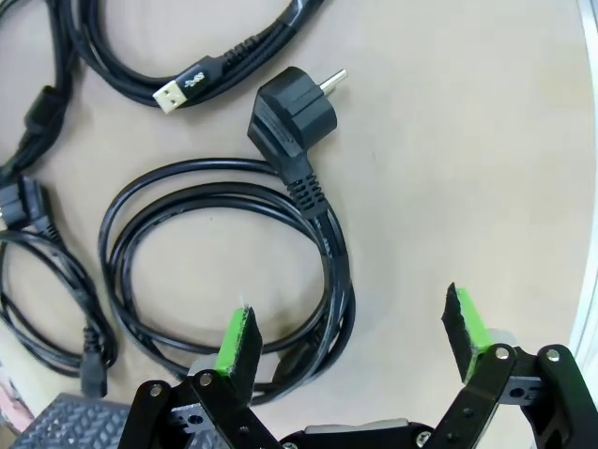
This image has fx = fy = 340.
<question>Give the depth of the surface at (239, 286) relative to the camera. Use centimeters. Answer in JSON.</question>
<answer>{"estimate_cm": 20.7}</answer>
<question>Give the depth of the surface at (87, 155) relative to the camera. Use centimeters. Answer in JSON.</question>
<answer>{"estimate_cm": 19.1}</answer>
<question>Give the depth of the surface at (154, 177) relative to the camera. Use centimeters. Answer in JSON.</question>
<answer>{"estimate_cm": 18.4}</answer>
